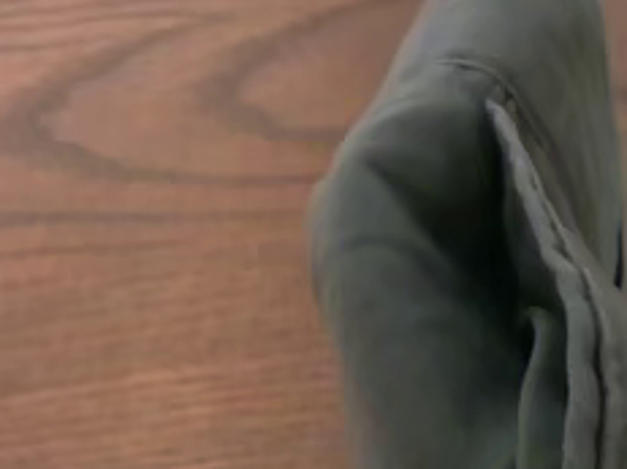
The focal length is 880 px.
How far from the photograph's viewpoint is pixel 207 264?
375mm

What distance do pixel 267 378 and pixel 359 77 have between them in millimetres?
130

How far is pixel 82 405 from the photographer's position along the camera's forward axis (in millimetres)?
374

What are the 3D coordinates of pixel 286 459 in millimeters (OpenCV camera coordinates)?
(-9, 86, 348)

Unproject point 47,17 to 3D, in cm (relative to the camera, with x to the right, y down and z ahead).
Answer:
(-11.1, -9.4, 42.1)

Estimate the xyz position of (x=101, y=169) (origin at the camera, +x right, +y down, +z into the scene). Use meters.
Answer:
(-0.084, -0.027, 0.397)

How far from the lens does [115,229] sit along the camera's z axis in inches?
15.31

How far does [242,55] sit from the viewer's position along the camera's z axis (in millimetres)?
394

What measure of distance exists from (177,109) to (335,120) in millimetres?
67

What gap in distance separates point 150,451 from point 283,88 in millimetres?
155

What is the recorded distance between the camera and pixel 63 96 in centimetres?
40.9

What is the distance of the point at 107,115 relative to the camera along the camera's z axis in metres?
0.402

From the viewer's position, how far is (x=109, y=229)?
0.389 metres

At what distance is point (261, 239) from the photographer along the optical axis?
14.64 inches

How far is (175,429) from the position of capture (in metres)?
0.362
